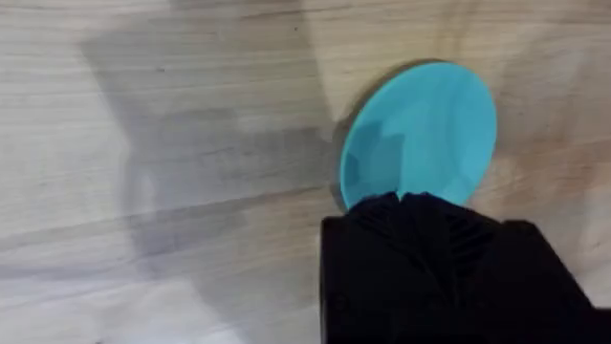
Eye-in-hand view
Prompt: Depth of point (610, 300) from the viewer (cm)? Digits only.
Response: 45.7

Prompt: Is point (586, 226) more in the foreground than point (276, 249)?
Response: No

Prompt: Tell me the distance from the viewpoint to point (53, 275). (in cm) Digits only.
Response: 18.7

Prompt: Is point (38, 289) less than 9.2 centimetres away from where the picture was taken?
Response: No

Prompt: Need the closer of point (72, 260) and point (466, 116) to the camera.
Response: point (72, 260)

Prompt: how far apart point (53, 275) and point (72, 260)
(in cm) Digits only.
Response: 1.1

